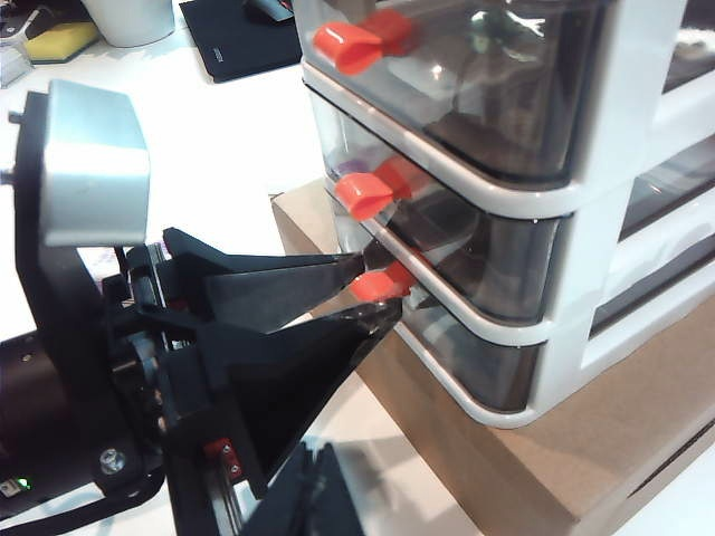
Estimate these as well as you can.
How much is the distance from the spot at pixel (x=551, y=204) to the yellow sponge at (x=56, y=39)?
A. 0.981 m
B. 1.509 m
Answer: A.
How much is the distance from the black mat at (x=241, y=39) to the drawer at (x=536, y=168)?
A. 0.733 m
B. 1.435 m
Answer: A.
How much is the distance from the spot at pixel (x=472, y=247) to the spot at pixel (x=373, y=184)?
A. 0.022 m
B. 0.011 m
C. 0.044 m
Answer: C.
